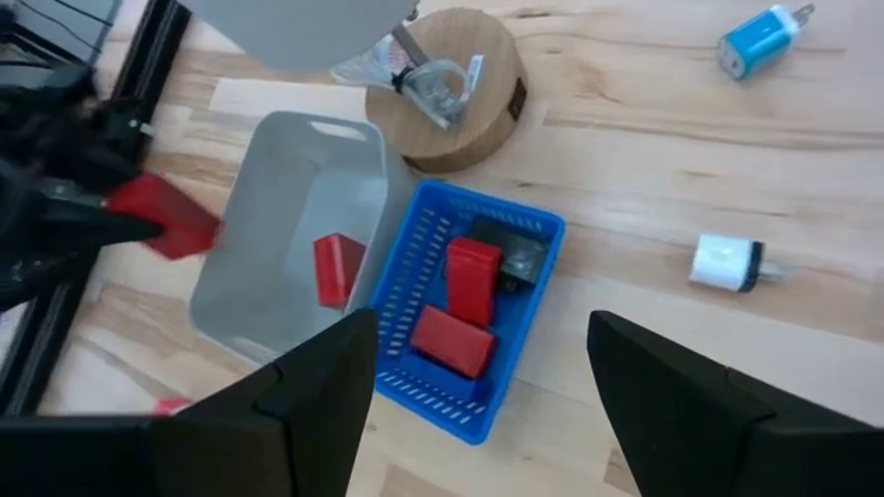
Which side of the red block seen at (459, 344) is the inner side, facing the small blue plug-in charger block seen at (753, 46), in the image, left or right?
Right
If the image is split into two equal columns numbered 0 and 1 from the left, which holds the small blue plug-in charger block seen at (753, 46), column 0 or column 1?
Column 1
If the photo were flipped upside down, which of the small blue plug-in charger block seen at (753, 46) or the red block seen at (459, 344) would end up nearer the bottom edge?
The small blue plug-in charger block
